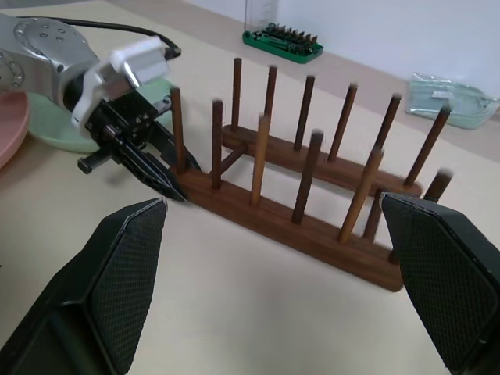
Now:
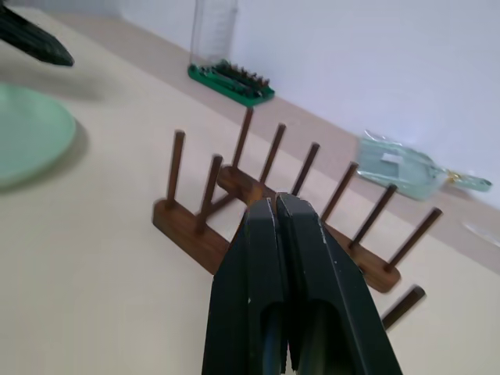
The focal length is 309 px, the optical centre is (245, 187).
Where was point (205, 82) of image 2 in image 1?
[258, 46]
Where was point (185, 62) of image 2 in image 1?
[240, 31]
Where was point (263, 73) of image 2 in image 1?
[310, 31]
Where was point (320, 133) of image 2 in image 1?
[370, 80]
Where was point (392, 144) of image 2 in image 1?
[441, 82]
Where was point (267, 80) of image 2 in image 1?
[315, 37]
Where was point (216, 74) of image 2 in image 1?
[268, 37]
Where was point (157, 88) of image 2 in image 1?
[222, 56]
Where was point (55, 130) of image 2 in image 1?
[163, 97]
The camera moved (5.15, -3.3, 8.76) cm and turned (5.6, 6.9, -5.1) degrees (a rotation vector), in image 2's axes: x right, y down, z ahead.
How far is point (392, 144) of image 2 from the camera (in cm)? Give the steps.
Same point in image 1: (441, 82)
Lens distortion: small
With the camera's turn undone = (441, 82) rotated by (-5.6, -6.9, 5.1) degrees = (395, 135)
Disparity in y = 135 - 144 = -9 px, too small to triangulate
Depth by eye ≈ 55.2 cm
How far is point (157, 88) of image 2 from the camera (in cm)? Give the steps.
Same point in image 1: (222, 56)
Lens distortion: small
With the camera's turn undone = (222, 56) rotated by (-5.6, -6.9, 5.1) degrees = (196, 86)
Disparity in x = 196 - 157 = 39 px
Pixels from centre = 196 - 245 = -49 px
Depth = (focal length × move right - pixels from centre × move ahead) / disparity = (309 × 5.15 - (-49) × 8.76) / 39 = (1591.35 - (-429.24)) / 39 = 2020.59 / 39 = 51.8 cm
